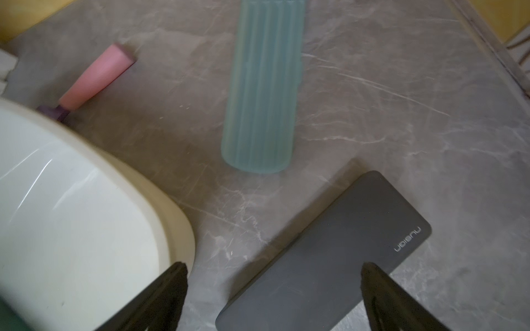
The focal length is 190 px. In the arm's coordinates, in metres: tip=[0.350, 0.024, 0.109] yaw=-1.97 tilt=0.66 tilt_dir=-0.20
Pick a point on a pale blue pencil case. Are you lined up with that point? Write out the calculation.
Pale blue pencil case: pixel (256, 144)
Where the gripper would land if it went straight down: (286, 236)
Offset right in the image ≈ -0.032 m
Offset up in the image ≈ 0.094 m
Image right, in the arm's axes = (cos(yaw), sin(yaw)) = (cos(-1.97), sin(-1.97)) = (-0.389, -0.921)
Image up, in the arm's axes = (-sin(yaw), cos(yaw)) = (0.921, -0.389)
Move = offset right × image right + offset up × image up = -0.032 × (-0.389, -0.921) + 0.094 × (0.921, -0.389) = (0.099, -0.007) m
New position = tip + move = (0.350, 0.024) + (0.099, -0.007) = (0.449, 0.017) m
Length of the move = √(0.099² + (-0.007)²) = 0.099 m
Lined up (within 0.02 m)? 0.099 ≥ 0.02, so no
